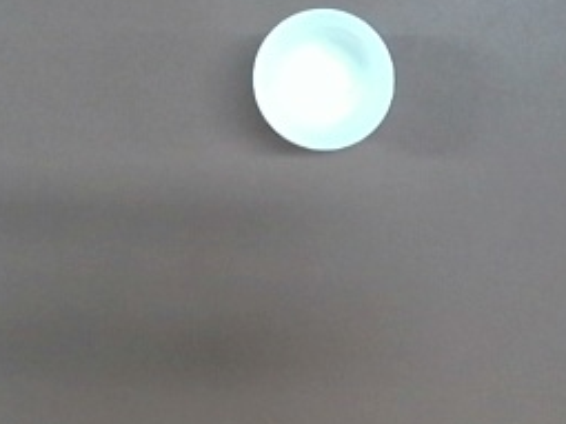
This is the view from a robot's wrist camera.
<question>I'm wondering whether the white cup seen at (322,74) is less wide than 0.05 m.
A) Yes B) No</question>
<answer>B</answer>
